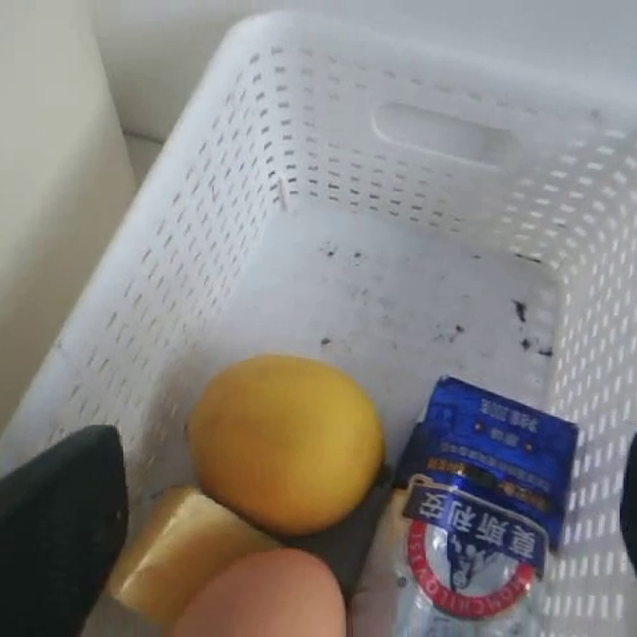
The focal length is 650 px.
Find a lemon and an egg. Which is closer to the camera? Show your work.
Lemon: pixel (285, 442), depth ≈ 18.4 cm
Egg: pixel (263, 599), depth ≈ 15.9 cm
Depths: 15.9 < 18.4
Closer: egg
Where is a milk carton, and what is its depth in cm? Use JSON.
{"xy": [475, 532], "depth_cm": 17.9}
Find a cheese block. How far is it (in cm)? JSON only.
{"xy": [170, 544], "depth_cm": 17.5}
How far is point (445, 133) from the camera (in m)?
0.23
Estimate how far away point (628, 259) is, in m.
0.21
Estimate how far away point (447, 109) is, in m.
0.22
